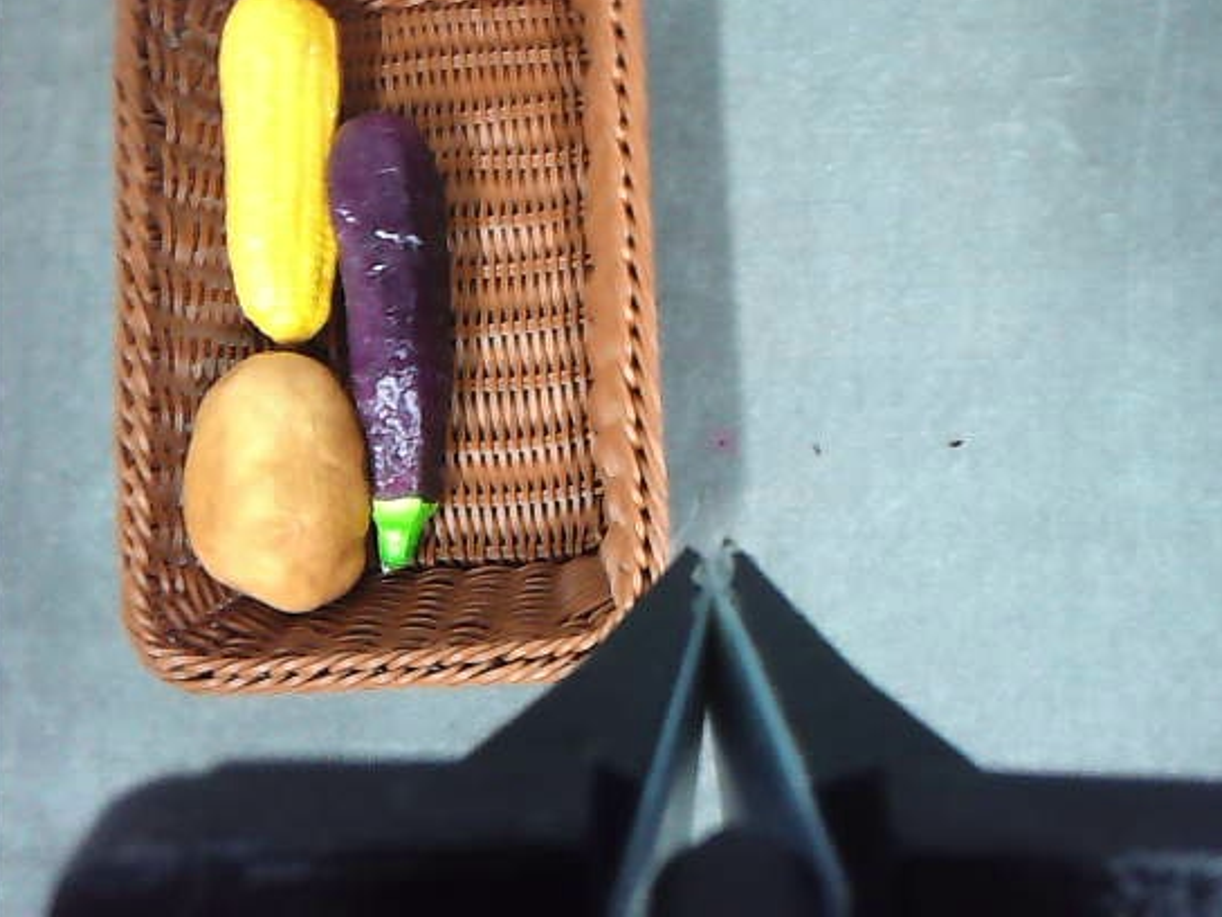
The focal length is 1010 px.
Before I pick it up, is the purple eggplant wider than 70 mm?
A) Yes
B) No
B
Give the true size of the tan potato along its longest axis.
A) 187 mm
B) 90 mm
B
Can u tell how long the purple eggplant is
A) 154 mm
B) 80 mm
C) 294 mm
A
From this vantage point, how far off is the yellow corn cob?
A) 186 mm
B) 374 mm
B
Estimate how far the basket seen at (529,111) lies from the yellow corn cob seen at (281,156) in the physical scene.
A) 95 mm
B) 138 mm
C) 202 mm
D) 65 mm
A
